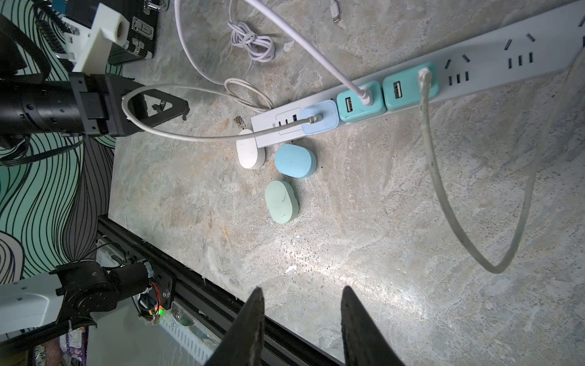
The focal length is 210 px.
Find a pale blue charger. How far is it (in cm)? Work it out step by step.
Pixel: (295, 160)
Edge pixels: (275, 156), (316, 166)
Size in the image = √((316 - 275)² + (166 - 156)²) = 42 px
True size ≈ 6.0 cm
Distance = focal length · true size / size in the image = 210 · 6.0 / 42 = 30.0 cm
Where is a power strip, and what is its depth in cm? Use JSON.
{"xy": [533, 47], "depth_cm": 17.1}
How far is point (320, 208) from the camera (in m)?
0.287
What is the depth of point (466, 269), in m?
0.213
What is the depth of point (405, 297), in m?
0.237
